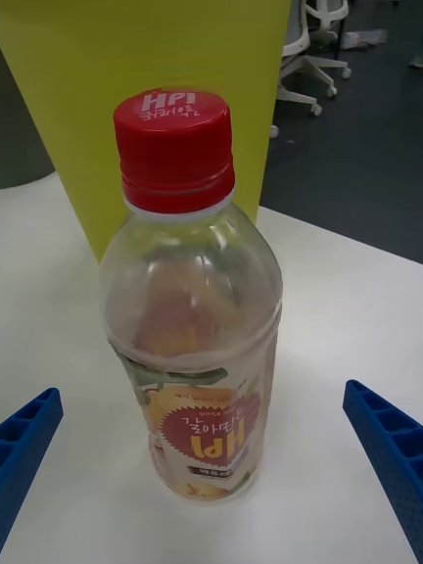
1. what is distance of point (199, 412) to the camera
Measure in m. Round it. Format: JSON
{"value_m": 0.15}
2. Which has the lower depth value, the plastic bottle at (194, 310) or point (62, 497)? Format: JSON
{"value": "plastic bottle at (194, 310)"}
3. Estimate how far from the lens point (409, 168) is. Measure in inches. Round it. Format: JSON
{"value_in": 80}
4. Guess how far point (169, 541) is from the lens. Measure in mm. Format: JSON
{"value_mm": 210}
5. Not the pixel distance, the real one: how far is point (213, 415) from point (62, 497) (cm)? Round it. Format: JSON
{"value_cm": 15}
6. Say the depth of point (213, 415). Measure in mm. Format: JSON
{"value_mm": 145}
